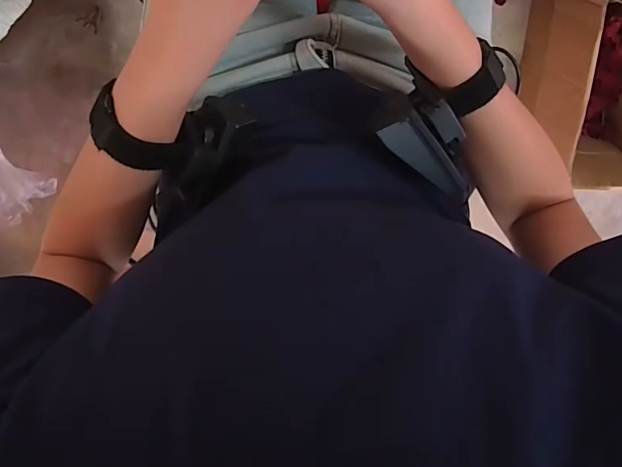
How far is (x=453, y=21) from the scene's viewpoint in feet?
0.799

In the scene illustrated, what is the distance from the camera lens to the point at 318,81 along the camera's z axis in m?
0.358

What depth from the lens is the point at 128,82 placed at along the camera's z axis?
0.243 m

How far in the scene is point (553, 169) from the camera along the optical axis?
0.305m

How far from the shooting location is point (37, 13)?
0.884 m

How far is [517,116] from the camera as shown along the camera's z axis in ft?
0.920

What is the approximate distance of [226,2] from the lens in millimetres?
204

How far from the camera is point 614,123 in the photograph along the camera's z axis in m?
0.997
